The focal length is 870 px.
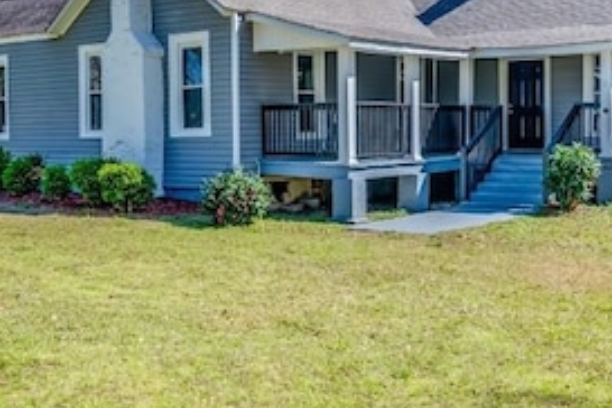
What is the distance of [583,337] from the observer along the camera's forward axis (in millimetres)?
6929

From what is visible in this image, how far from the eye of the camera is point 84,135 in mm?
17389

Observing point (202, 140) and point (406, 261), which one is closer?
point (406, 261)

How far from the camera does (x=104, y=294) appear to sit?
818 cm

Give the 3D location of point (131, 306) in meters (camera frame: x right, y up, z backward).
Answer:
(-1.56, -0.90, -7.73)

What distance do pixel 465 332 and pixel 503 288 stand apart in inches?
77.6

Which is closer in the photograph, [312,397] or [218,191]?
[312,397]

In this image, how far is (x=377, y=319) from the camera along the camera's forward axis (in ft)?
24.5

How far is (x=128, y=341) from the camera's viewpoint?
6.51m

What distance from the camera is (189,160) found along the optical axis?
15.9 m

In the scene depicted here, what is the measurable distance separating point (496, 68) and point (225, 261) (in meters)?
10.0

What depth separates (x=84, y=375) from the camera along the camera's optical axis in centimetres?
565

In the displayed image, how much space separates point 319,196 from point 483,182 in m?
3.13

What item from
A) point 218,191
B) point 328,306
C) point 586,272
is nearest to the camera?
point 328,306

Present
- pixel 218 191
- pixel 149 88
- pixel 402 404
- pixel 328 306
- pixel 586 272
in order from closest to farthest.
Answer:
1. pixel 402 404
2. pixel 328 306
3. pixel 586 272
4. pixel 218 191
5. pixel 149 88

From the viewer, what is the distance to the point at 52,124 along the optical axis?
18161mm

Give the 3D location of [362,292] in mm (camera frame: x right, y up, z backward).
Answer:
(532, -848, -8581)

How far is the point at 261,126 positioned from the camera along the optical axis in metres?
15.5

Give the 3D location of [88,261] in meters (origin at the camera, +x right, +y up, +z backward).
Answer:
(-2.53, -0.66, -10.04)

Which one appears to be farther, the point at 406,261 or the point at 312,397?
the point at 406,261

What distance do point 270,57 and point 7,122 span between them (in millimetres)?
7026

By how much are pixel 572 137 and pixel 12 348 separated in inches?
516

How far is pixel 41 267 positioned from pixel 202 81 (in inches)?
268
